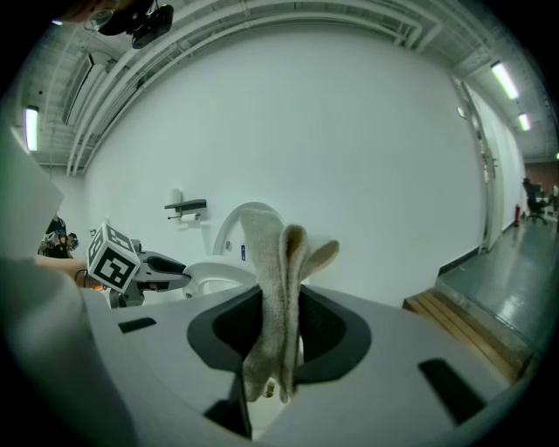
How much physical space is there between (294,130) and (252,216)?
0.72 m

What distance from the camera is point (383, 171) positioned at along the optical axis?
61.2 centimetres

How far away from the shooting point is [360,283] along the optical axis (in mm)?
718

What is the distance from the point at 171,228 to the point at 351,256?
122.6 centimetres

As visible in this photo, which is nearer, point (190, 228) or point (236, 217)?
point (236, 217)

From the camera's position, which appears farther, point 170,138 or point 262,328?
point 170,138

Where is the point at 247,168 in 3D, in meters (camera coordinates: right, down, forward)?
(-0.187, -0.294, 0.687)

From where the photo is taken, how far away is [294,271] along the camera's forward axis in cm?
9.1

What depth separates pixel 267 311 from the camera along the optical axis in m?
0.08

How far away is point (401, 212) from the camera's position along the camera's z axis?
63.0cm

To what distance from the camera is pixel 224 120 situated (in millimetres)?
660

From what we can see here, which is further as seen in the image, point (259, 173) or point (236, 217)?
point (259, 173)

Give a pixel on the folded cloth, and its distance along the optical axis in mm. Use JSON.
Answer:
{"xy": [268, 278], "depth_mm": 90}

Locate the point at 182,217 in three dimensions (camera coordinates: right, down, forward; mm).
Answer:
(-584, -20, 676)

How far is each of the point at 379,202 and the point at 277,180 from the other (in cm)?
58.6

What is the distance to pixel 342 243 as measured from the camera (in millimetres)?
695

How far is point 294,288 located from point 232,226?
543 millimetres

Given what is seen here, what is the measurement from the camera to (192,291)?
25.1cm
